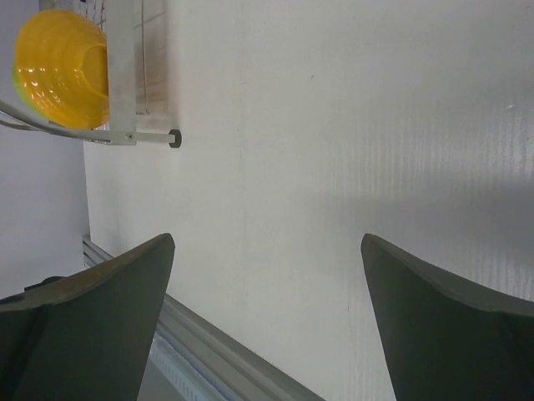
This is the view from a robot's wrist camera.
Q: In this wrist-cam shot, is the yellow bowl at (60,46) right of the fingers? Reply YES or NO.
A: NO
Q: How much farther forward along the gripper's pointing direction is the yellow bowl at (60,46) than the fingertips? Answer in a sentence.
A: Along the gripper's pointing direction, the yellow bowl at (60,46) lies ahead of the fingertips by 0.248 m.
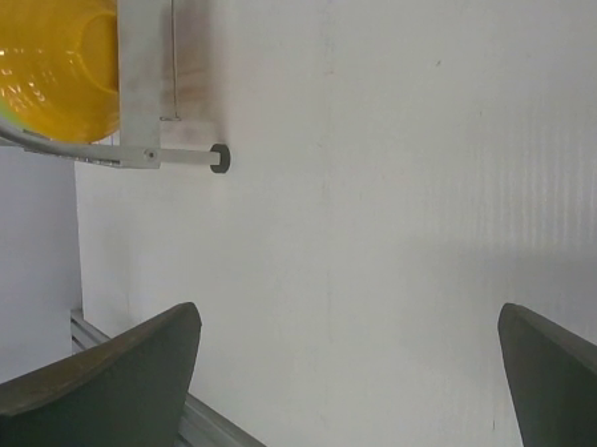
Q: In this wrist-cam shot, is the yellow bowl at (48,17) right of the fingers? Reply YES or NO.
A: NO
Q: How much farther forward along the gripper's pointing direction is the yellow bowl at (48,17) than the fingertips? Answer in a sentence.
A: Along the gripper's pointing direction, the yellow bowl at (48,17) lies ahead of the fingertips by 0.252 m.
